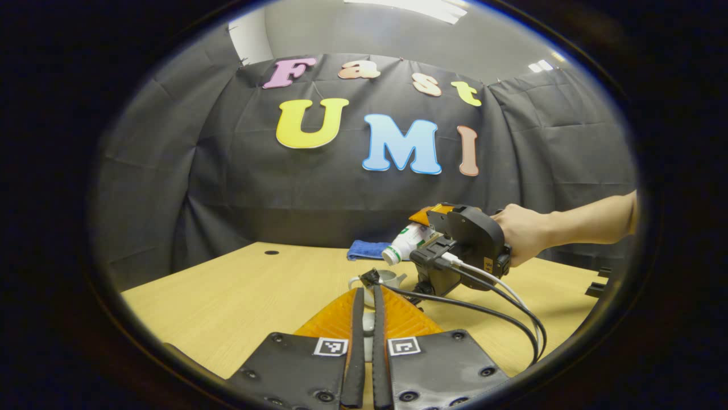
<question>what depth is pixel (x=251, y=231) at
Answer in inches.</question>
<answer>Its depth is about 29.2 in.</answer>
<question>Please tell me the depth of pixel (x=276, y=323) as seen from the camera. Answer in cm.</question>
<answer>It's 22.9 cm away.</answer>
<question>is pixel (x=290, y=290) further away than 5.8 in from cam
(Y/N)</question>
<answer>Y</answer>
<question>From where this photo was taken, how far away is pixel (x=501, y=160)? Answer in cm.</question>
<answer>About 80.9 cm.</answer>
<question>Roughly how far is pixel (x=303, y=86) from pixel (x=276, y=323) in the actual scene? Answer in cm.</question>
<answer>It's about 109.5 cm.</answer>
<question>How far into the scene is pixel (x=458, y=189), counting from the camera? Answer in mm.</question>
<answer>I'd estimate 795 mm.</answer>
